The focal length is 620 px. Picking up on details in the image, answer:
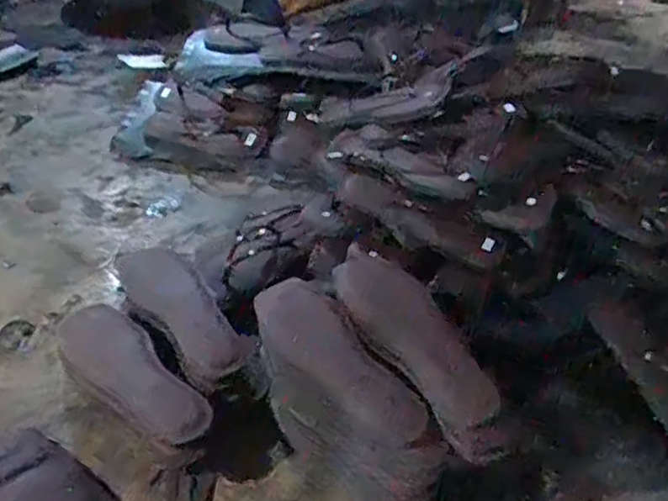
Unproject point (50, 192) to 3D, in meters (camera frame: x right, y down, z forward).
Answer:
(-0.495, -0.101, 1.087)

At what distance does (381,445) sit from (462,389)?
0.119 metres

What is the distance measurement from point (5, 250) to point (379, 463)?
2.211 feet

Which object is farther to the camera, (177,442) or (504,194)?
(504,194)

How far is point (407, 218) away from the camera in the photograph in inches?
35.02

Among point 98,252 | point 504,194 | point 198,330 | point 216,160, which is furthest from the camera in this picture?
point 216,160

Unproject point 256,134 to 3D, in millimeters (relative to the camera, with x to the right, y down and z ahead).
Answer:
(-148, -221, 1178)

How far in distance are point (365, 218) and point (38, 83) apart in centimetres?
93.9

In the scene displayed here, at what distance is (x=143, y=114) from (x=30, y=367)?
59.5 cm

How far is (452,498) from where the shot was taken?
0.685 m

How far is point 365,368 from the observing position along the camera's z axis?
0.735m

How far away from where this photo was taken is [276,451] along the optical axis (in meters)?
0.698

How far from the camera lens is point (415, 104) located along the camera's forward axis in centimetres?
98.9

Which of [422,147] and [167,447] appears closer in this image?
[167,447]

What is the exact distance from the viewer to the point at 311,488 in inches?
26.96

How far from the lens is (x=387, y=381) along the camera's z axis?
0.731m

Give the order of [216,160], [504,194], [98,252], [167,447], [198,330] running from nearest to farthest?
[167,447], [198,330], [504,194], [98,252], [216,160]

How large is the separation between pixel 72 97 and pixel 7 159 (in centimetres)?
29.3

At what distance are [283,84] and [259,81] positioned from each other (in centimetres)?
5.6

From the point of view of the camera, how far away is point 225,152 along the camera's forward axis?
1.193 metres

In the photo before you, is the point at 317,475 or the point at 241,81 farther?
the point at 241,81

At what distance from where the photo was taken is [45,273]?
3.129ft

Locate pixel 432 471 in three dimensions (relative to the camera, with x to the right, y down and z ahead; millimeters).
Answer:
(111, 250, 699)
